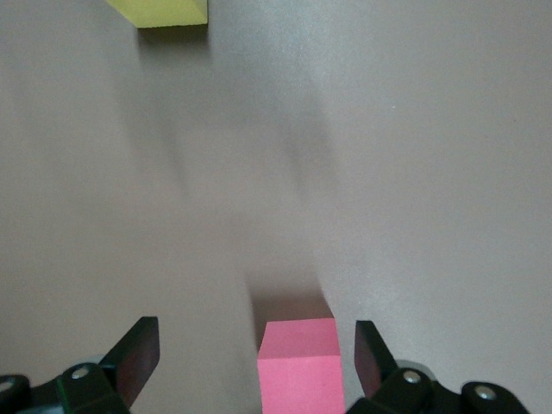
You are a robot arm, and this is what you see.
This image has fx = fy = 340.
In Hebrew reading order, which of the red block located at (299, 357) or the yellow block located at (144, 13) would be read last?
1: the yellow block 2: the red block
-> 1
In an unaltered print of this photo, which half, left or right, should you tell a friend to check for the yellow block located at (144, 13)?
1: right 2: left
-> 2
